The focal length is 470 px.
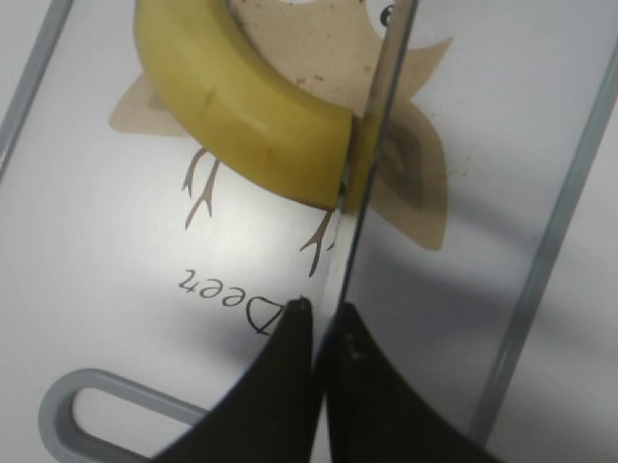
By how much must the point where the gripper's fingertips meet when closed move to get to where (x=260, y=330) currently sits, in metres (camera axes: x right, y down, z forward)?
(-0.022, 0.010, 0.057)

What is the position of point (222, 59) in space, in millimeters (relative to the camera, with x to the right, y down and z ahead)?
(-27, -48, 145)

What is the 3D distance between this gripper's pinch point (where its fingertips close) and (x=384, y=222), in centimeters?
6.8

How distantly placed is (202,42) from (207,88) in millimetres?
13

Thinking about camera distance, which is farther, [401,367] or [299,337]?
[401,367]

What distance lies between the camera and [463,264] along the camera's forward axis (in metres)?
0.178

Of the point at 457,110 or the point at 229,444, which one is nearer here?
the point at 229,444

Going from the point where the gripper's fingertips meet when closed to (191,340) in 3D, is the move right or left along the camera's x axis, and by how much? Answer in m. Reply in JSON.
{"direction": "left", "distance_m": 0.047}

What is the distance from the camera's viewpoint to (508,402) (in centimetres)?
18.5

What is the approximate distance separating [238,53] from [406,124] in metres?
0.066

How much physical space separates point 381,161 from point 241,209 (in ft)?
0.179

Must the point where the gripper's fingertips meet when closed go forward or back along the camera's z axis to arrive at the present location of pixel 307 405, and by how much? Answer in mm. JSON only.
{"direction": "back", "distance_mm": 44}

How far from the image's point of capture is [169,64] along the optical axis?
150 mm

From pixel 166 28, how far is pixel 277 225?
0.245 ft

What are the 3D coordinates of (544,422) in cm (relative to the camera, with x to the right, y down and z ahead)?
(9.0, 8.0, 18.6)

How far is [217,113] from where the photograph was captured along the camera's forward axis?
15.1 centimetres

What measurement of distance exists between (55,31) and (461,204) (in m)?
0.159

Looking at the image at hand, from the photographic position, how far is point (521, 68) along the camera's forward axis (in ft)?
0.573

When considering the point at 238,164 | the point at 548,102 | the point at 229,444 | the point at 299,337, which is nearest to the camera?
the point at 229,444

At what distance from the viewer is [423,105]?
0.174m

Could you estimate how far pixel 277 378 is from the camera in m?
0.084

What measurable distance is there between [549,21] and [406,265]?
0.339 feet

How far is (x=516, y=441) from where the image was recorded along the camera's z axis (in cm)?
18.6

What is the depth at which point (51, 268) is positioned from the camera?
175 mm

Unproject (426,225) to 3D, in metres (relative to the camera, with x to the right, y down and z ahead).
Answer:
(0.042, 0.003, 0.176)

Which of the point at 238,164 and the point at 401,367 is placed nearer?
the point at 238,164

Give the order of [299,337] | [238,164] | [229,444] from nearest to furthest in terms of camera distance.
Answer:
[229,444] < [299,337] < [238,164]
